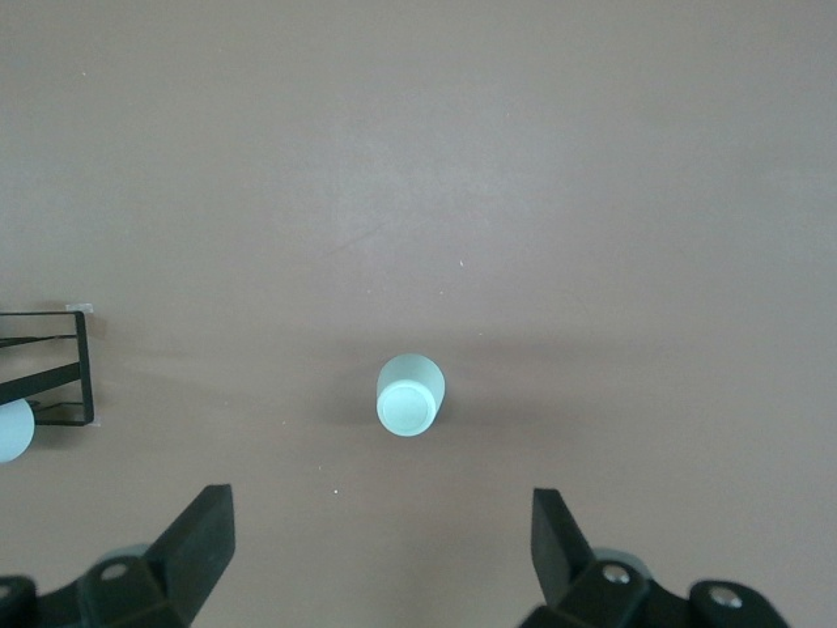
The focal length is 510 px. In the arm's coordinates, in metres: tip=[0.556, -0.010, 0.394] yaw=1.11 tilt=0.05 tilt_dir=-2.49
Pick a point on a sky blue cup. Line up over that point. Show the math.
Sky blue cup: at (411, 380)
Spot straight below the gripper: (424, 336)
Error right in the image ≈ -0.011 m
Error up in the image ≈ -0.032 m
Image right, in the arm's axes = (cos(yaw), sin(yaw)) = (cos(1.11), sin(1.11)) = (0.445, 0.896)
Image up, in the arm's axes = (-sin(yaw), cos(yaw)) = (-0.896, 0.445)
Move = error right · image right + error up · image up = -0.011 · (0.445, 0.896) + (-0.032) · (-0.896, 0.445) = (0.024, -0.024) m
Target = tip + move = (0.556, -0.010) + (0.024, -0.024) = (0.580, -0.034) m
Length of the move = √(0.024² + (-0.024)²) = 0.034 m
Lined up before moving (within 0.02 m)? 0.034 ≥ 0.02, so no
